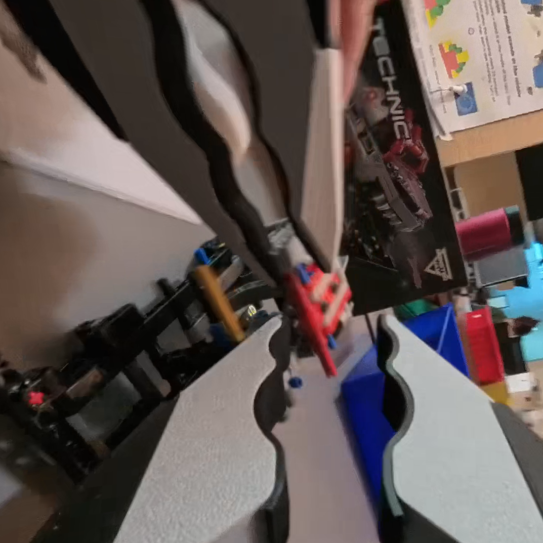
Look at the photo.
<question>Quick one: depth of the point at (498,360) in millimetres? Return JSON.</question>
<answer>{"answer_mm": 1591}</answer>
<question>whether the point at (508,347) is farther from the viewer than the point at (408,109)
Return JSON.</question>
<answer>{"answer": true}</answer>
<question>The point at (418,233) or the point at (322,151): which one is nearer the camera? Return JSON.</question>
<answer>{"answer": "point at (322,151)"}</answer>
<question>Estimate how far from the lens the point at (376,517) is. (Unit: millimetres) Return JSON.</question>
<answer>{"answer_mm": 367}</answer>
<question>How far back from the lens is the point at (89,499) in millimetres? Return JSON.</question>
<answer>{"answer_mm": 70}</answer>
